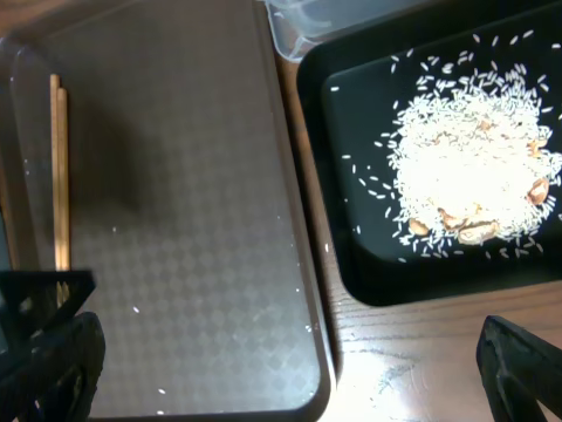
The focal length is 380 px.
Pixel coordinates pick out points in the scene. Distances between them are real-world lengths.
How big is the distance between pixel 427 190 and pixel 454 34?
4.47 inches

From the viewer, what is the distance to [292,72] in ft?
1.004

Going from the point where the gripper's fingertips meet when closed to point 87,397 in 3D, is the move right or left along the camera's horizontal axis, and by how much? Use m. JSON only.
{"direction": "left", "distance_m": 0.047}

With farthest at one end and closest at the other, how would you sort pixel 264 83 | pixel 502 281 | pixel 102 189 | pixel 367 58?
pixel 102 189
pixel 264 83
pixel 367 58
pixel 502 281

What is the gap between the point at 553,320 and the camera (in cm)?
26.1

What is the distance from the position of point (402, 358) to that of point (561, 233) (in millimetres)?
143

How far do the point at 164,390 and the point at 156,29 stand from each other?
331 mm

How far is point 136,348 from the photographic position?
36.1cm

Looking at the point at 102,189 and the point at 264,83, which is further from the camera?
the point at 102,189

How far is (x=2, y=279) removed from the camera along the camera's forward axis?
208 mm

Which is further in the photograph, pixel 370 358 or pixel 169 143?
pixel 169 143

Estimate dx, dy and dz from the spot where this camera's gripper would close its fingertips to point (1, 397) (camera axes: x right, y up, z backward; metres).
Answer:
(-0.048, 0.003, 0.031)

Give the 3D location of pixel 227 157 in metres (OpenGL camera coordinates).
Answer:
(-0.045, 0.046, -0.326)

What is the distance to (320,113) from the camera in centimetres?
30.0

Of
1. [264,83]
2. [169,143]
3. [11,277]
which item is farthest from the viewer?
[169,143]

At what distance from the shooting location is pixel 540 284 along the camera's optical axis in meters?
0.251

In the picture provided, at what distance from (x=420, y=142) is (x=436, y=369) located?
6.75 inches

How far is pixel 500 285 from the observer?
0.857ft

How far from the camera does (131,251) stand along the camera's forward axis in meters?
0.358

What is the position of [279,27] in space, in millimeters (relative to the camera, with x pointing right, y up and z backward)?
(-1, 149, -306)

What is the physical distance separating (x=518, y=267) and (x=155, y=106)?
0.322 meters

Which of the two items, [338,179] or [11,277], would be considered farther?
[338,179]

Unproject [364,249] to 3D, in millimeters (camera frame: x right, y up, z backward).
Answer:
(65, -30, -297)

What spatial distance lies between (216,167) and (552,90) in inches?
10.09

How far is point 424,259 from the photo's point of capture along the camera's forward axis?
28.3 centimetres

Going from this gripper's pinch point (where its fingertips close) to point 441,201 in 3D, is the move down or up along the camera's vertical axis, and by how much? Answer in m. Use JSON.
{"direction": "up", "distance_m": 0.042}

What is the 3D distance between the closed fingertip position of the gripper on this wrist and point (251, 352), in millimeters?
249
